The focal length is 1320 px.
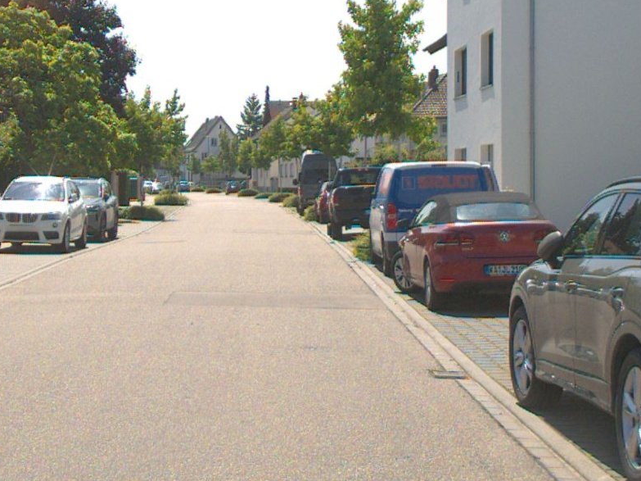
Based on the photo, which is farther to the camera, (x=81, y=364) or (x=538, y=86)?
(x=538, y=86)

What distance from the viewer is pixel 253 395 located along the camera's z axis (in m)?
10.1

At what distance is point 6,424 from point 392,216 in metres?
14.2

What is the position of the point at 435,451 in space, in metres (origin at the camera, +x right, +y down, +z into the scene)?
(0.70, 1.22, 8.17)

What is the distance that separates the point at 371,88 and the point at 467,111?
38.2ft

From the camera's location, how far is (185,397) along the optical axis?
10064 mm

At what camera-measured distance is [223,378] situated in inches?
435

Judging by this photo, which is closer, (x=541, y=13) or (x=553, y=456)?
(x=553, y=456)

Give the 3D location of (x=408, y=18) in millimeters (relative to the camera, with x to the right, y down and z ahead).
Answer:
(1886, -4553, 28559)

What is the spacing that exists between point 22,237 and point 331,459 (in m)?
22.6

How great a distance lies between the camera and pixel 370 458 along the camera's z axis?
25.8ft

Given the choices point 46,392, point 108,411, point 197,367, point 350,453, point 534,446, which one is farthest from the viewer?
point 197,367

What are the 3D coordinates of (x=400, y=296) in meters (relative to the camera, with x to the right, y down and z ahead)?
(1.13, 0.75, 18.92)

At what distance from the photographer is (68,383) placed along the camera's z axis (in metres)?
10.7

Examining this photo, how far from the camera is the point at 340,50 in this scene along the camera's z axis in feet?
92.4

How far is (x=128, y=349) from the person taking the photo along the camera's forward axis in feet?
42.0

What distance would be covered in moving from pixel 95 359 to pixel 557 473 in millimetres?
5602

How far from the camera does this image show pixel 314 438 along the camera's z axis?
333 inches

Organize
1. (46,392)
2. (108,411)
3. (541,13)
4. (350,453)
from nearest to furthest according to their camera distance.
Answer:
(350,453)
(108,411)
(46,392)
(541,13)

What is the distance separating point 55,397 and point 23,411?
2.24 ft

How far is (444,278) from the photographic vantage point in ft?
54.0

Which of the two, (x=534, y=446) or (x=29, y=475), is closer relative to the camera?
(x=29, y=475)

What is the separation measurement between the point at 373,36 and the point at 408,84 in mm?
1766
